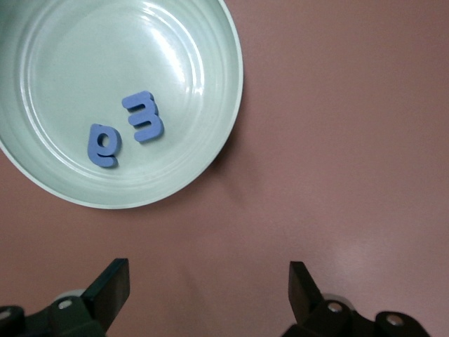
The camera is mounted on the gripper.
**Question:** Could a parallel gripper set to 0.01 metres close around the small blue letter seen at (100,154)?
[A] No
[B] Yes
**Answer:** A

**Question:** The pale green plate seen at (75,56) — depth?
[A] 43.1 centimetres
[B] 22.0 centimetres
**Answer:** B

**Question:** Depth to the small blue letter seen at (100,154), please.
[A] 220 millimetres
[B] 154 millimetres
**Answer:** A

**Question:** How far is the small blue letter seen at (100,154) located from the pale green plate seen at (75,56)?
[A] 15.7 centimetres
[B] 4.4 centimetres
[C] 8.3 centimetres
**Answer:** C

